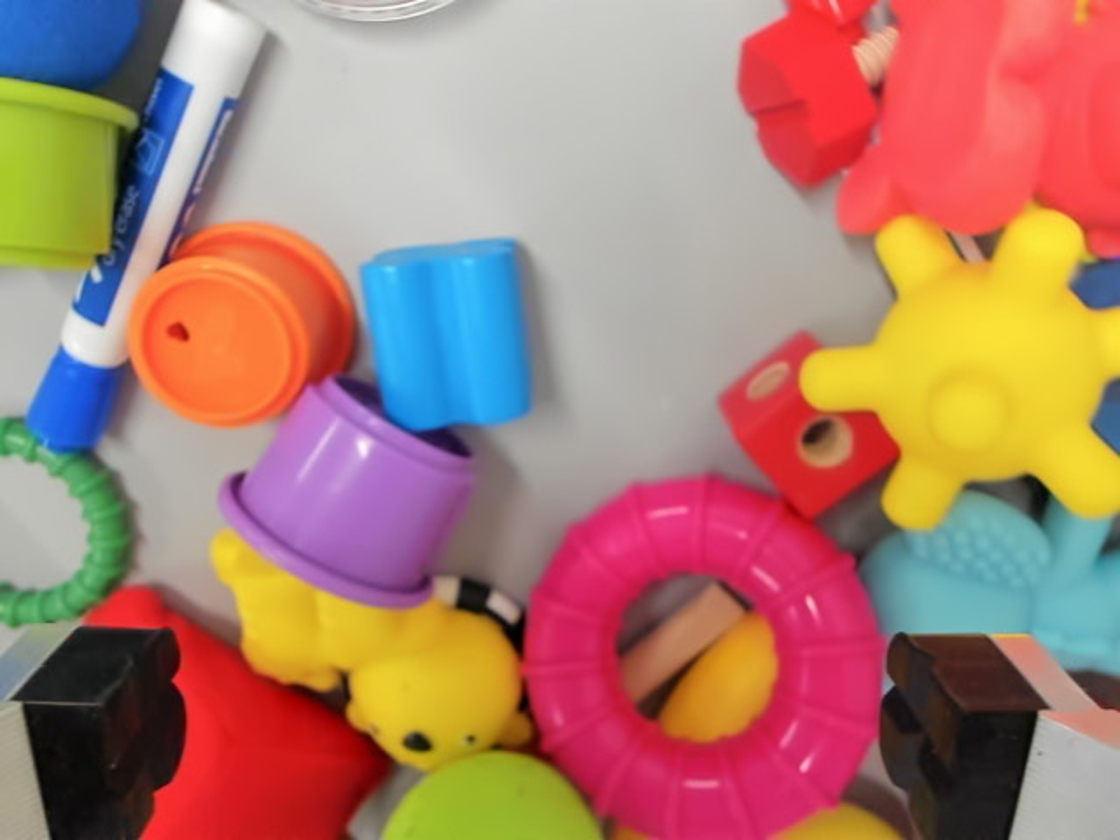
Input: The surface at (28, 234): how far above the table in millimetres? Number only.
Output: 48
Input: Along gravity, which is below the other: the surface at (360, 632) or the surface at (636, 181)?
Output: surface at (636, 181)
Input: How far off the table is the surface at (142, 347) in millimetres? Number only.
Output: 33
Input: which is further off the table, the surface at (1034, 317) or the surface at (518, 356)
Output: surface at (1034, 317)
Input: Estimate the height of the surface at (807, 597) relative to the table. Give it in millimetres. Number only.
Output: 40
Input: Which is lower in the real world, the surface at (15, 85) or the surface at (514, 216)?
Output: surface at (514, 216)
